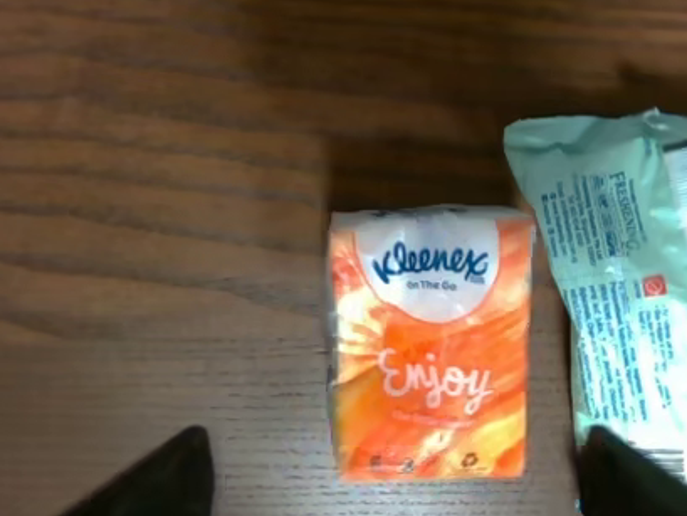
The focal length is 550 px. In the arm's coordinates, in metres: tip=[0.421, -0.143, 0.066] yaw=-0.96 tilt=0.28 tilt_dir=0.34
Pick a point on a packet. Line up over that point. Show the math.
Packet: at (432, 263)
Spot straight below the gripper: (373, 363)
Offset right in the image ≈ 0.014 m
Offset up in the image ≈ 0.027 m
Image right, in the arm's axes = (cos(yaw), sin(yaw)) = (cos(-0.96), sin(-0.96)) = (0.574, -0.819)
Image up, in the arm's axes = (-sin(yaw), cos(yaw)) = (0.819, 0.574)
Move = offset right × image right + offset up × image up = 0.014 × (0.574, -0.819) + 0.027 × (0.819, 0.574) = (0.030, 0.004) m
Goal = tip + move = (0.421, -0.143) + (0.030, 0.004) = (0.451, -0.139) m
Length of the move = √(0.030² + 0.004²) = 0.030 m
Lined up before the move (within 0.02 m)? 0.030 ≥ 0.02, so no
